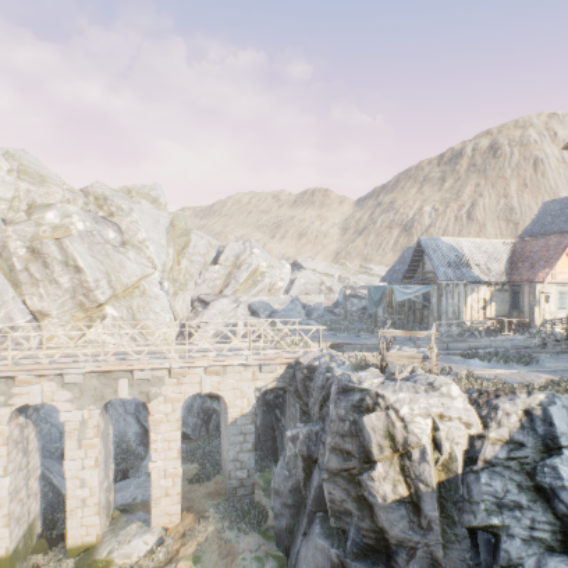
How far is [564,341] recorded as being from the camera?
773 inches

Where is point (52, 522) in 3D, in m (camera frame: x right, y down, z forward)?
(-10.66, 11.15, 21.10)

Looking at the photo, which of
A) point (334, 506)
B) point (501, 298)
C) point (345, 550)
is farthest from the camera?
point (501, 298)

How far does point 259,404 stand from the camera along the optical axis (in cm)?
2275

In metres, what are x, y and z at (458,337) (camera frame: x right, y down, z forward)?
(10.53, 3.28, 25.79)

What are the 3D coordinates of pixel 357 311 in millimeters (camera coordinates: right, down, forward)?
(6373, 2438, 37658)

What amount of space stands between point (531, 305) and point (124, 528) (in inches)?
998

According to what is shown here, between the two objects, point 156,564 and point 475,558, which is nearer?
point 475,558

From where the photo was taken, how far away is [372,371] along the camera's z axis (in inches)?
522

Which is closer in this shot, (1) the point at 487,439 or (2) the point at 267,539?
(1) the point at 487,439

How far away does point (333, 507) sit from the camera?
1257 centimetres

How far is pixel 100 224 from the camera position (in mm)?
35813

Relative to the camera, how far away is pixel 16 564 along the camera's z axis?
56.8 feet

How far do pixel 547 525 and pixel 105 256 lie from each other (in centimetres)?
3272

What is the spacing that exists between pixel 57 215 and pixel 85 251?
133 inches

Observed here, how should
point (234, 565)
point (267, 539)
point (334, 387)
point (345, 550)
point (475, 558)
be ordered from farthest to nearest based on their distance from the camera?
point (267, 539), point (234, 565), point (334, 387), point (345, 550), point (475, 558)

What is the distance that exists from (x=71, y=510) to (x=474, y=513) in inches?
589

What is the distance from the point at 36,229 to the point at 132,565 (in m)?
24.5

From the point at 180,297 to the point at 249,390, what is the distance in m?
20.0

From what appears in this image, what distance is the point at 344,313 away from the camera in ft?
123

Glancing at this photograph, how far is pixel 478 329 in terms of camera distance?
92.3 feet

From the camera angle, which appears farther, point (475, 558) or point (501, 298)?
point (501, 298)

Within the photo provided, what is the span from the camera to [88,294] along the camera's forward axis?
106 ft
